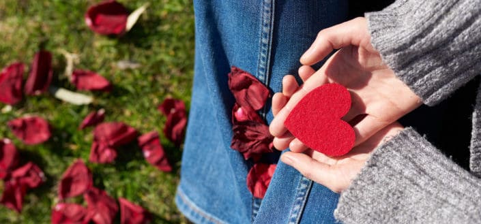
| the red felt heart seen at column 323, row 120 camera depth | 0.67 meters |
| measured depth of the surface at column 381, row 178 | 0.62 meters |
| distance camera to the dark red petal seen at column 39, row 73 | 0.94 meters |
